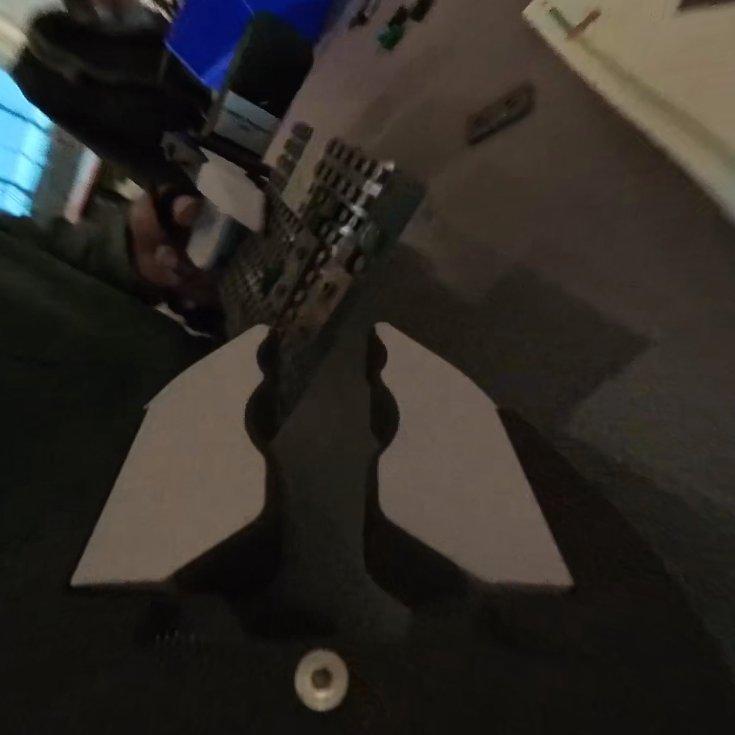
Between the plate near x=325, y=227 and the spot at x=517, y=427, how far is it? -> 100 mm.
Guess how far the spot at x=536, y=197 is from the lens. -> 206 mm.
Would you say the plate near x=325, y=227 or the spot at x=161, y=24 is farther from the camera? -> The spot at x=161, y=24.
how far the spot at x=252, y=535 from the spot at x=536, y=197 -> 191 mm.
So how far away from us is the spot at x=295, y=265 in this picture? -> 170 mm.
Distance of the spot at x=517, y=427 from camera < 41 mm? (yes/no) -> No.
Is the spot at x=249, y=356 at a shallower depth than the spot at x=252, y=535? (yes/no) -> No.
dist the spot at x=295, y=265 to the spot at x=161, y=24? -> 1683 mm.
